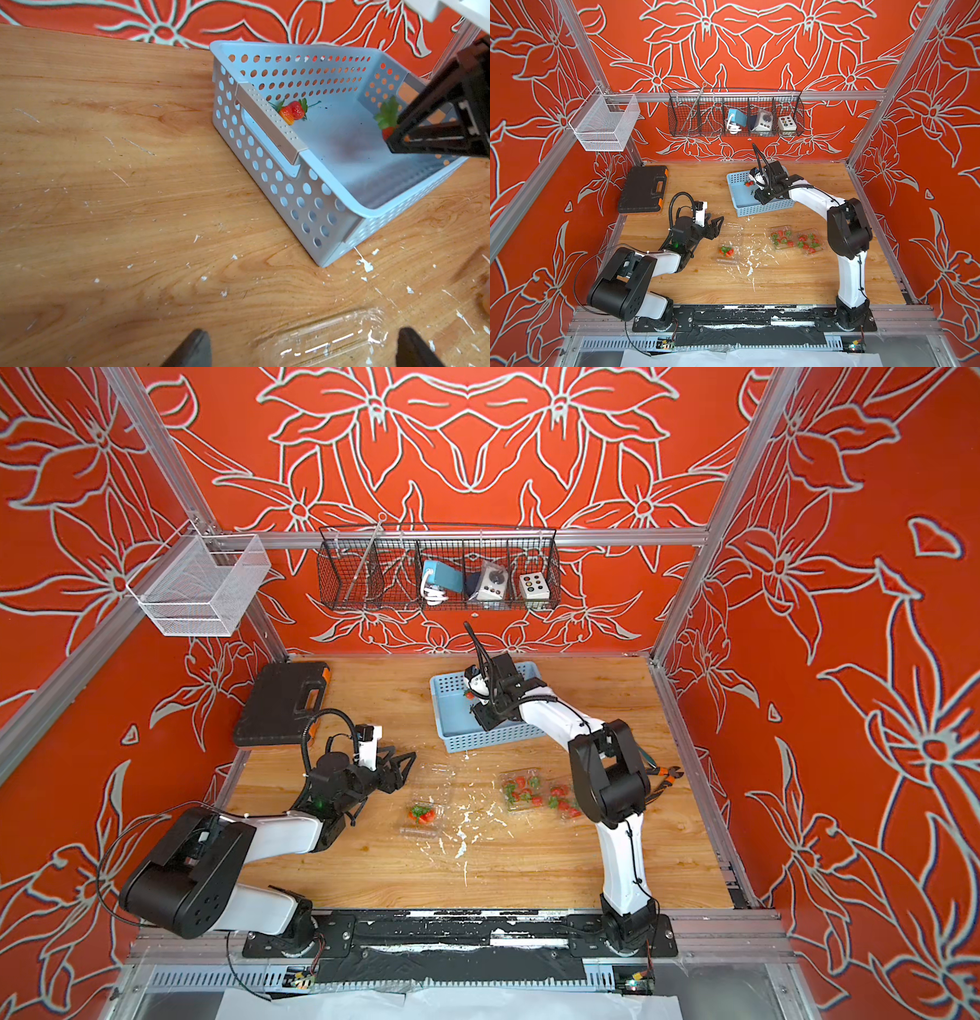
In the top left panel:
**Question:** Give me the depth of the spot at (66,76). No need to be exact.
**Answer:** It's 33 cm away.

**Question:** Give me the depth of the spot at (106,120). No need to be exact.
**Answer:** It's 30 cm away.

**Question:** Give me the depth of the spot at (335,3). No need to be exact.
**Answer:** It's 48 cm away.

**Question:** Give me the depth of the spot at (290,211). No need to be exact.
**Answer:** It's 24 cm away.

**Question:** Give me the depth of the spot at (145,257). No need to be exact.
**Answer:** It's 21 cm away.

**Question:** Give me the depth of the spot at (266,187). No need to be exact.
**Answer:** It's 26 cm away.

